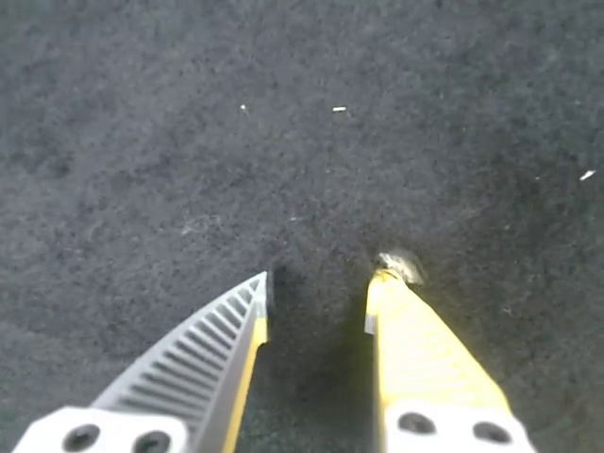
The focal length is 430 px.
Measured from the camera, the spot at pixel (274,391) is 5.1 inches away.
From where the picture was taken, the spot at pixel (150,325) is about 4.8 inches away.
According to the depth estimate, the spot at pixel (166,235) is 4.6 inches from the camera.
